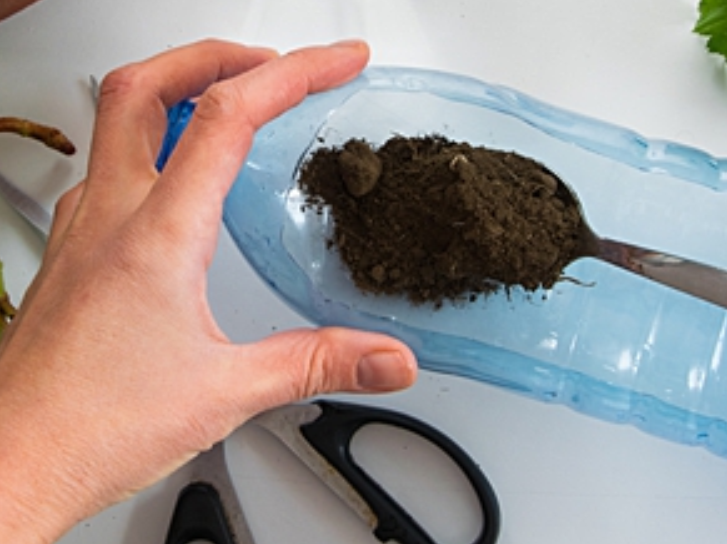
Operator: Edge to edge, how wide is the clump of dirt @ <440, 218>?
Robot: 5.0 cm
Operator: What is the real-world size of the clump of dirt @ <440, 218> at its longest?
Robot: 8.7 cm
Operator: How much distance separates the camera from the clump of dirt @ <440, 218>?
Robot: 46.2 cm
